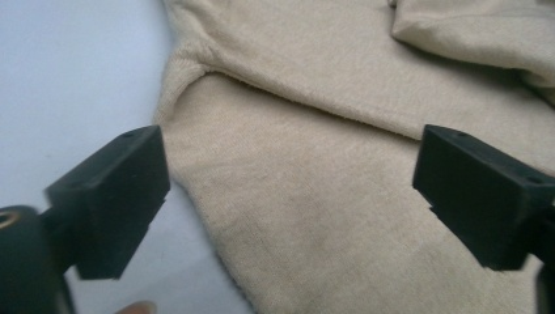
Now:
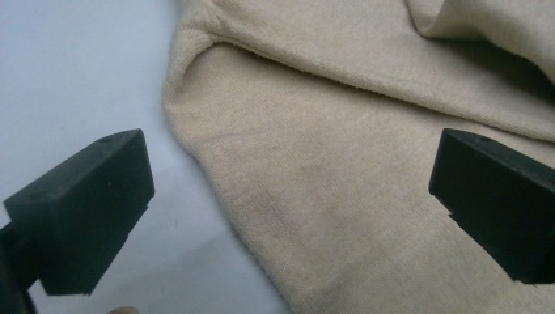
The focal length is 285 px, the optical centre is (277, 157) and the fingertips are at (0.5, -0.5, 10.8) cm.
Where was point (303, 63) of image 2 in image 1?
[292, 94]
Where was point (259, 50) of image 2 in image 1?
[250, 80]
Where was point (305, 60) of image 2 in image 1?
[295, 91]
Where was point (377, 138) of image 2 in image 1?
[365, 168]
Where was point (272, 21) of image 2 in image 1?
[264, 52]
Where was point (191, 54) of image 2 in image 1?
[183, 84]
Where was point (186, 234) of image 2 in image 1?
[173, 268]
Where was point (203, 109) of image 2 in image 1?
[193, 137]
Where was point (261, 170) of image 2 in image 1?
[250, 201]
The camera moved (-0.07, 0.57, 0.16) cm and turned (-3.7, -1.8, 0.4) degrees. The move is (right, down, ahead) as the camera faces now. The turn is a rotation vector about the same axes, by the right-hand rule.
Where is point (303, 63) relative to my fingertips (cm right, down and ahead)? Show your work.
Same point in image 1: (292, 94)
Lens distortion: small, but the point shifts too little to triangulate reliably
Depth ~ 16.0 cm
Right of the camera = (x - centre x) * depth / focal length = (303 - 277) * 16.0 / 285 = 1.5 cm
Down from the camera = (y - centre y) * depth / focal length = (63 - 157) * 16.0 / 285 = -5.3 cm
From the fingertips = (right, down, depth) - fingertips = (1.5, -5.3, 16.0) - (0.5, -0.5, 10.8) = (1.0, -4.8, 5.2) cm
Between the fingers? no
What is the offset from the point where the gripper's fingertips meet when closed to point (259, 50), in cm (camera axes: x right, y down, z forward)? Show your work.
Same point in image 1: (250, 80)
Lens distortion: small, but the point shifts too little to triangulate reliably
Depth ~ 16.1 cm
Right of the camera = (x - centre x) * depth / focal length = (259 - 277) * 16.1 / 285 = -1.0 cm
Down from the camera = (y - centre y) * depth / focal length = (50 - 157) * 16.1 / 285 = -6.0 cm
From the fingertips = (right, down, depth) - fingertips = (-1.0, -6.0, 16.1) - (0.5, -0.5, 10.8) = (-1.5, -5.5, 5.3) cm
Between the fingers? no
